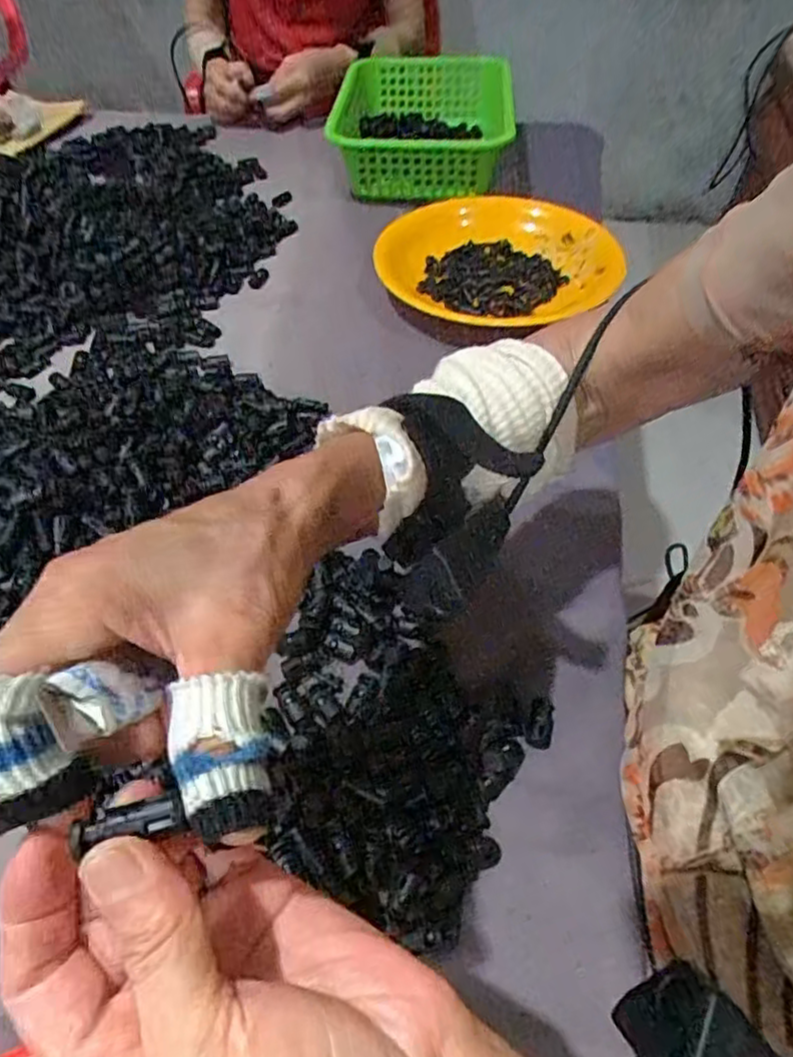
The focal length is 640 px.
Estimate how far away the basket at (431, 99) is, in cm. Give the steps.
Edges: (324, 129), (516, 129)
Real size: about 25.5 cm
Size in the image = 516 - 324 = 192 px
Distance = focal length * real size / size in the image = 640 * 25.5 / 192 = 85.0 cm
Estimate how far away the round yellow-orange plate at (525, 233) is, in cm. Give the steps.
Edges: (372, 266), (627, 266)
Real size: about 26.6 cm
Size in the image = 627 - 372 = 255 px
Distance = focal length * real size / size in the image = 640 * 26.6 / 255 = 66.8 cm
